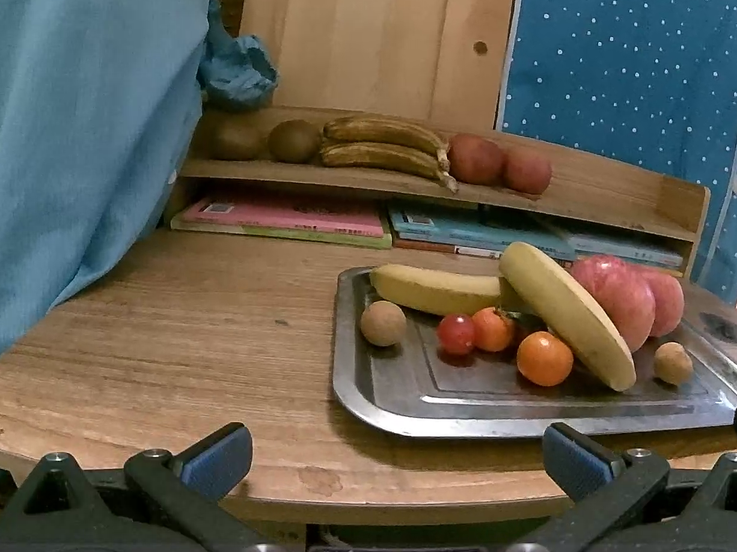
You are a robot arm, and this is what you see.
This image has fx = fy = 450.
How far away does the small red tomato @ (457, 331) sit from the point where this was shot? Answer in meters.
Around 0.259 m.
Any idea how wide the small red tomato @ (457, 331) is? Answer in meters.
Looks like 0.022 m.
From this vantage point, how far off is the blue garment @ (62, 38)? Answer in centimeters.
That's 19.3 cm.
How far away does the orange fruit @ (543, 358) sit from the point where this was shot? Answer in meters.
Close to 0.238 m.
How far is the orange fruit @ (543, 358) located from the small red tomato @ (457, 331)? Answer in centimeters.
approx 5.2 cm
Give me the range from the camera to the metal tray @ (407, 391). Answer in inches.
Around 8.9 in.
